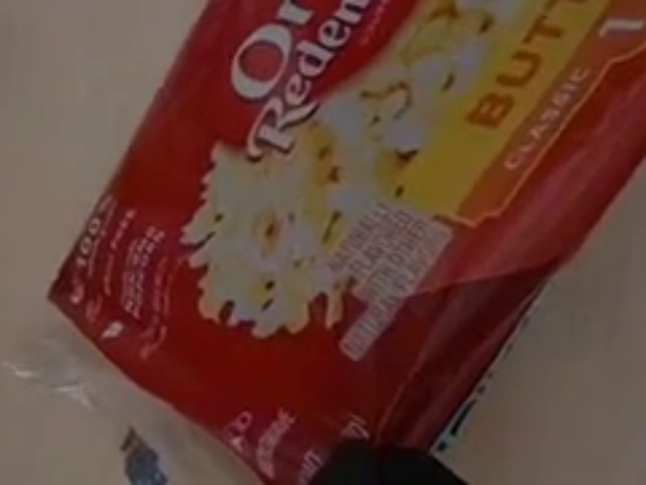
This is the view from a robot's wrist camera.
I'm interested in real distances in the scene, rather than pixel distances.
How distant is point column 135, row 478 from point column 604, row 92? 117 millimetres
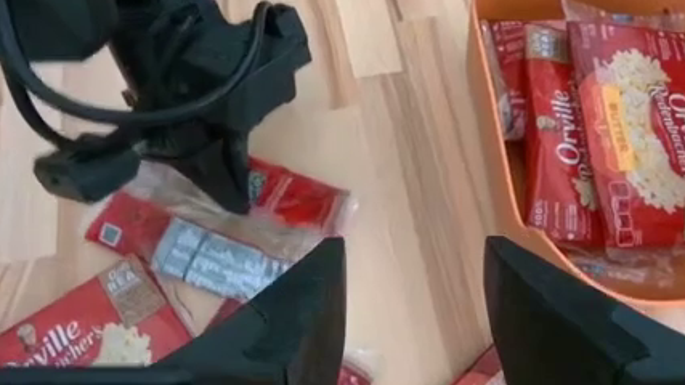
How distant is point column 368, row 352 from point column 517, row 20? 289 millimetres
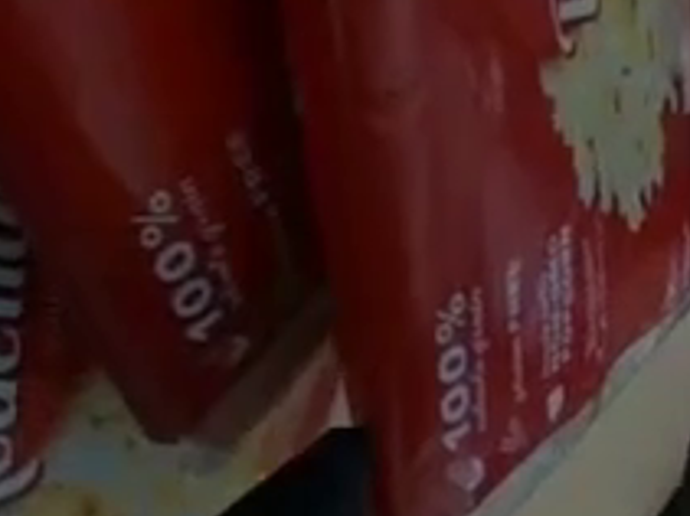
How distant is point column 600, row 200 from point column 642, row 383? 143 millimetres
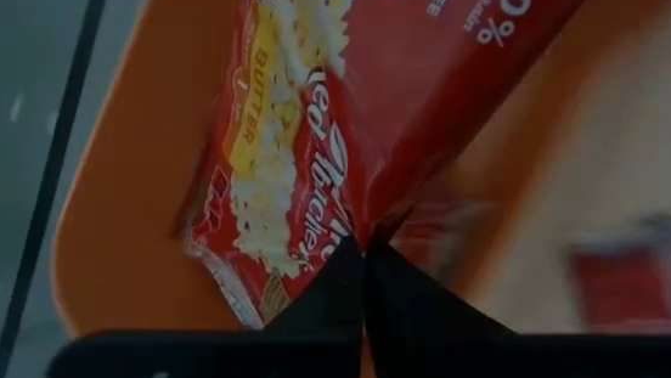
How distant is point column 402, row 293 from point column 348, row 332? 18 millimetres
